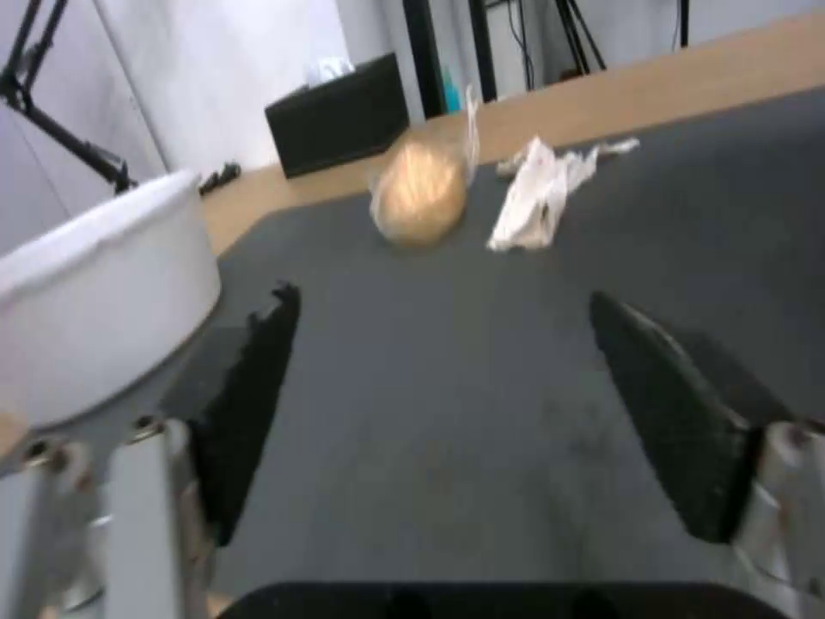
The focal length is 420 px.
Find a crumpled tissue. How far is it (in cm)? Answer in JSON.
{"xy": [537, 193], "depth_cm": 33.8}
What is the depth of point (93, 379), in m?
0.331
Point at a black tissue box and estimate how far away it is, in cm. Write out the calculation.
Location: (339, 113)
Endpoints: (273, 140), (404, 96)
Apparent size = sqrt((404 - 273)^2 + (140 - 96)^2) = 138 px
True size ≈ 23.0 cm
Distance = focal length * true size / apparent size = 420 * 23.0 / 138 = 70.0 cm
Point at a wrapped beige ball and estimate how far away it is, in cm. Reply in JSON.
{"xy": [421, 193], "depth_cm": 36.2}
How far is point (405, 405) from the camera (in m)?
0.241
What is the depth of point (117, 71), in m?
0.890
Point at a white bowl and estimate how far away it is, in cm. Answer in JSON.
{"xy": [94, 284], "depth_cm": 30.8}
